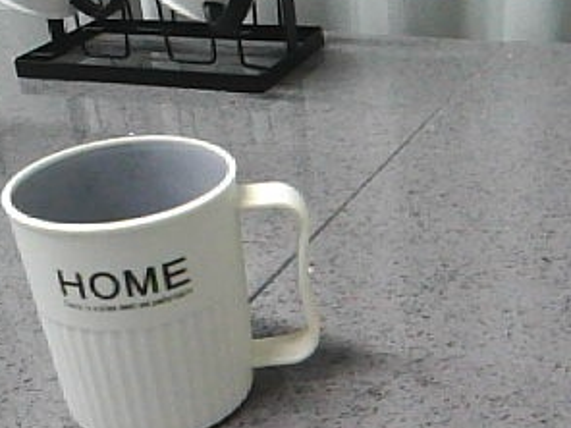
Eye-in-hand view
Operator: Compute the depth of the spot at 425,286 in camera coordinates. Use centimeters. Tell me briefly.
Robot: From the viewpoint of this photo, the spot at 425,286 is 44.8 cm away.
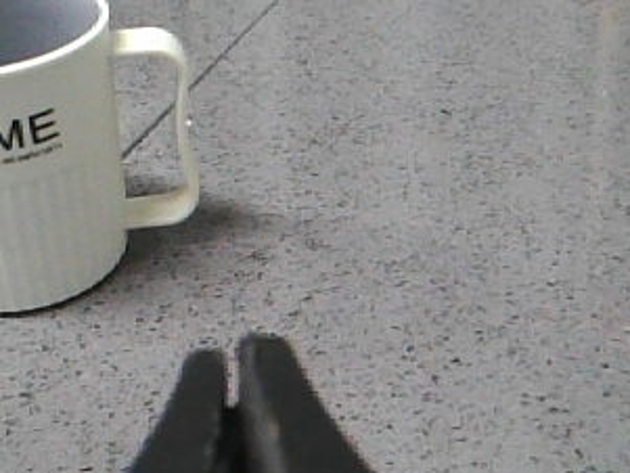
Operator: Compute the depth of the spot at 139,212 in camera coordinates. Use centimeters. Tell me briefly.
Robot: From the viewpoint of this photo, the spot at 139,212 is 38.1 cm away.
